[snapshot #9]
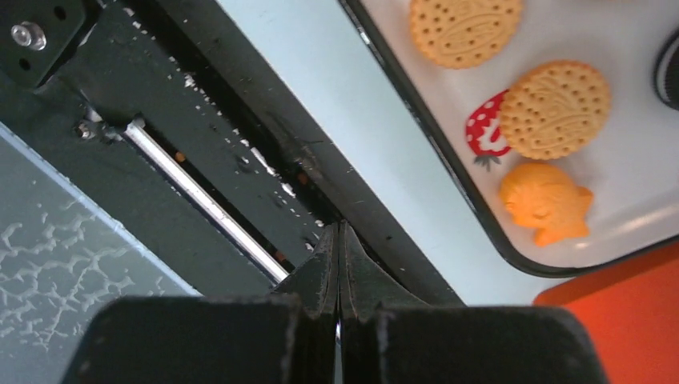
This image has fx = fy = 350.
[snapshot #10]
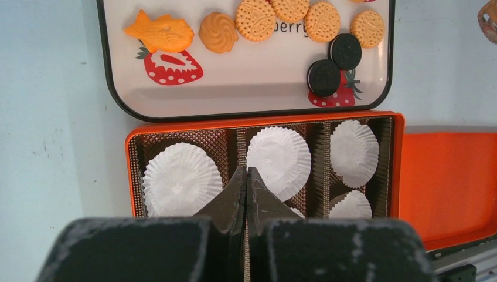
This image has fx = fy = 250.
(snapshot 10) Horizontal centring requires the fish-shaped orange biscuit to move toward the right.
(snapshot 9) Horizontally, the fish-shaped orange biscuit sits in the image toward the right.
